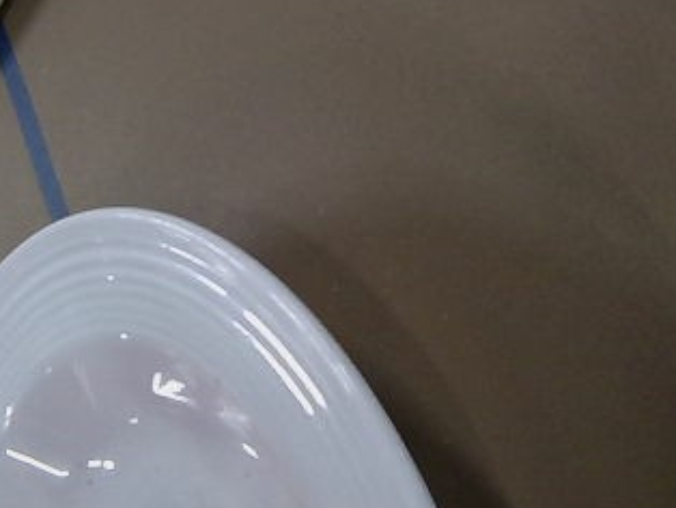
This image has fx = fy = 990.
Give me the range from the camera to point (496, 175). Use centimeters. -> 19.1 centimeters
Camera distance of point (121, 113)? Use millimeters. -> 283 millimeters
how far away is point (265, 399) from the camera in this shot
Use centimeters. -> 18.7 centimeters
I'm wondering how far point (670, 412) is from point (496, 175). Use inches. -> 2.1 inches
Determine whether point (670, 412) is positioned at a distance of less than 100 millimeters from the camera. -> Nope
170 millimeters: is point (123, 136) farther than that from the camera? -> Yep
